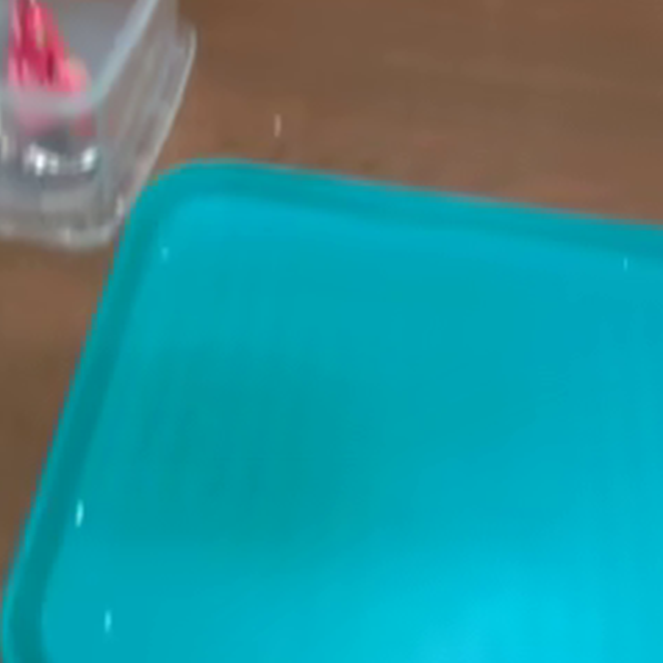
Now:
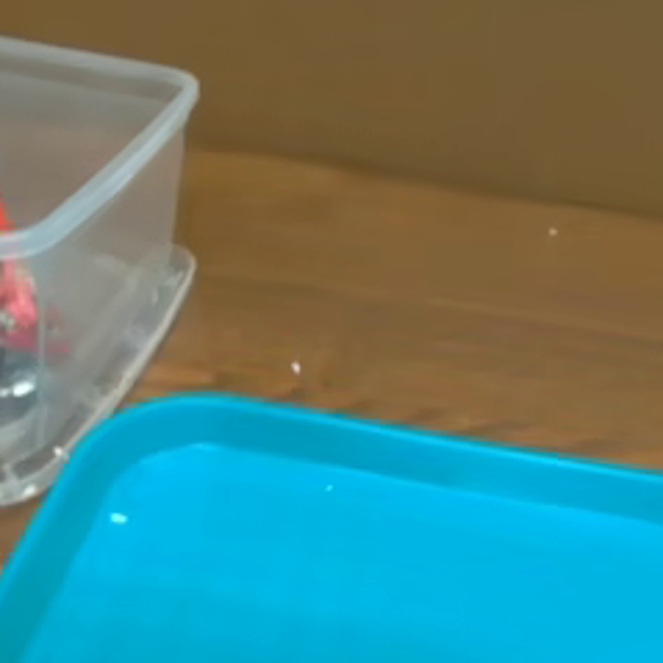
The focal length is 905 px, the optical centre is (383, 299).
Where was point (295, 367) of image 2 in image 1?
[277, 125]
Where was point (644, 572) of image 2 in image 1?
[508, 277]
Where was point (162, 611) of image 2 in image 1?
[200, 310]
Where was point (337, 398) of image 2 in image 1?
[308, 151]
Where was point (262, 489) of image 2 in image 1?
[257, 226]
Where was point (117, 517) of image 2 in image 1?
[164, 256]
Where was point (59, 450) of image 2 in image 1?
[120, 206]
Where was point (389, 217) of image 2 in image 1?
out of view
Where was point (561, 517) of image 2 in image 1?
[459, 239]
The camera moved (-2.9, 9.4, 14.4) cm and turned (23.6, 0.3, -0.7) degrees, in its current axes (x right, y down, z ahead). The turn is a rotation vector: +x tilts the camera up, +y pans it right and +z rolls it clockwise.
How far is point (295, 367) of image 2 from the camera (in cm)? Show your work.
Same point in image 1: (277, 125)
Lens distortion: small
Without the rotation = (277, 125) rotated by (-23.6, -0.3, 0.7) degrees = (271, 502)
Shift in y = 502 - 367 = 135 px
Pixels from centre = 502 - 299 = 203 px
Depth = (focal length * move down - pixels from centre * move ahead) / shift = (905 * 9.4 - 203 * 14.4) / 135 = (8507 - 2923.2) / 135 = 5583.8 / 135 = 41.4 cm
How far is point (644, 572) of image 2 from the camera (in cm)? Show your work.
Same point in image 1: (508, 277)
Lens distortion: small
Without the rotation = (508, 277) rotated by (-23.6, -0.3, 0.7) degrees = (511, 670)
Shift in x = 511 - 644 = -133 px
Pixels from centre = 511 - 383 = 128 px
Depth = (focal length * move right - pixels from centre * move ahead) / shift = (905 * (-2.9) - 128 * 14.4) / (-133) = (-2624.5 - 1843.2) / (-133) = -4467.7 / (-133) = 33.6 cm
